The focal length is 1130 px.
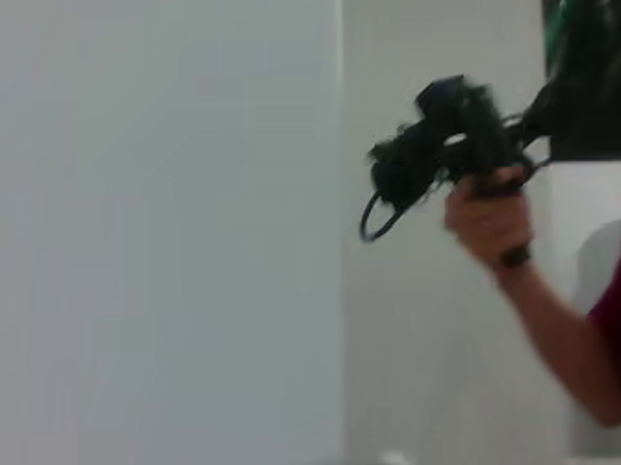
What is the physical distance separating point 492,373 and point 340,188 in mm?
988

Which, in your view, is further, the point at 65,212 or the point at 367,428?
the point at 367,428

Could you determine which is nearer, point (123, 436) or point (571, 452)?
point (123, 436)

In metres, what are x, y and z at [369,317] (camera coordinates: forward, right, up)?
(1.747, 0.091, -0.131)

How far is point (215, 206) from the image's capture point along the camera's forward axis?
80.7cm

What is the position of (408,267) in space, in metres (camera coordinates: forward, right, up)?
(1.759, 0.153, -0.055)

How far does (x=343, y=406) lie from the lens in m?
0.78

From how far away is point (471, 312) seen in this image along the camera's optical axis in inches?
68.88

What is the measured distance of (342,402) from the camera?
0.78 metres

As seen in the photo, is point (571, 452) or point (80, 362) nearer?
point (80, 362)

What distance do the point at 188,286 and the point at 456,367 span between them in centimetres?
100.2

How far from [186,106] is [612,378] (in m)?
0.67

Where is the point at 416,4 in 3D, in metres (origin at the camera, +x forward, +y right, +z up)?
(1.834, 0.173, 0.374)

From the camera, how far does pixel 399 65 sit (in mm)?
1815

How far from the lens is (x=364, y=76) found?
1813 mm

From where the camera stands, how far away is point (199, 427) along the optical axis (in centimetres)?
77.9

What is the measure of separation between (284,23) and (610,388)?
0.65 metres

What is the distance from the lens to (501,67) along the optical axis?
1815mm

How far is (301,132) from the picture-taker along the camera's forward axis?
81.8cm

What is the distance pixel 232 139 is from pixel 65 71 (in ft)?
0.44

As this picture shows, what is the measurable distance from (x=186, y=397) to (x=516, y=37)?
47.30 inches
